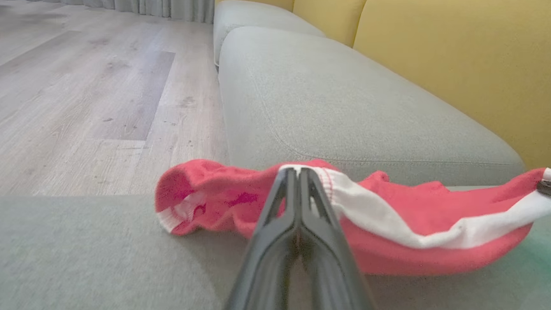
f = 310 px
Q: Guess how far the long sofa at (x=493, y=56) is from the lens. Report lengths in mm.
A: 736 mm
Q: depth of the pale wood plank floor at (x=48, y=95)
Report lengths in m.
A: 1.245 m
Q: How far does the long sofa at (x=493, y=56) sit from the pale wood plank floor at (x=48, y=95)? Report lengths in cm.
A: 152.0 cm
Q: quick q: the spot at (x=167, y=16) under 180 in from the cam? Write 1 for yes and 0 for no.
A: 1
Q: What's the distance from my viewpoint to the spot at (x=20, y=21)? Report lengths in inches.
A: 84.9 in
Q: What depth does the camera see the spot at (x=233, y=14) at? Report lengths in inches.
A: 65.9 in
